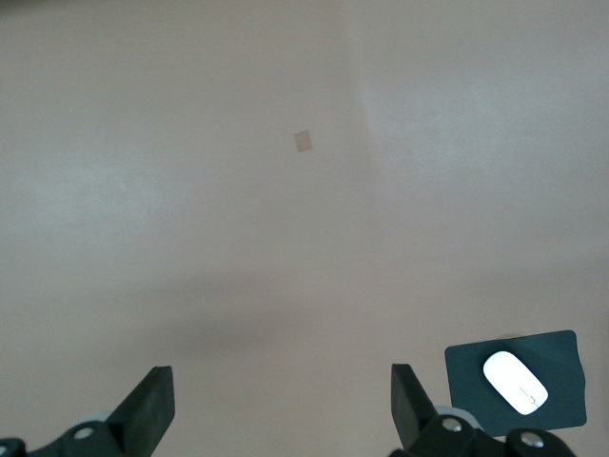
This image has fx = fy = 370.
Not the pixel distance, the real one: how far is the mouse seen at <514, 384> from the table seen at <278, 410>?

Around 14.8 inches.

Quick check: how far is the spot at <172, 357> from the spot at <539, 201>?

24.9 inches

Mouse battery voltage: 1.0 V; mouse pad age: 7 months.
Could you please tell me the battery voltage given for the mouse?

The battery voltage given for the mouse is 1.0 V.

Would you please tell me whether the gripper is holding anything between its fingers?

No, the gripper is not holding anything between its fingers.

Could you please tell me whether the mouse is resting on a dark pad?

Yes, the mouse is resting on a dark pad.

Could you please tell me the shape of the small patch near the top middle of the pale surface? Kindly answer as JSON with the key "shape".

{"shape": "square"}

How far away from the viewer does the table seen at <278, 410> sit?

Roughly 24.0 inches.

